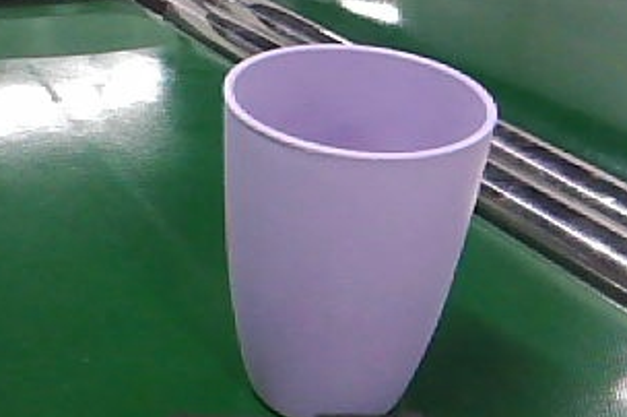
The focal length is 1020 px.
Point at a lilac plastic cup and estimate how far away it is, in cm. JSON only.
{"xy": [312, 178], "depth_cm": 25.8}
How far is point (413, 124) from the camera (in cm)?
31.9
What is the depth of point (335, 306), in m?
0.28
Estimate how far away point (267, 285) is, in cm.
28.8
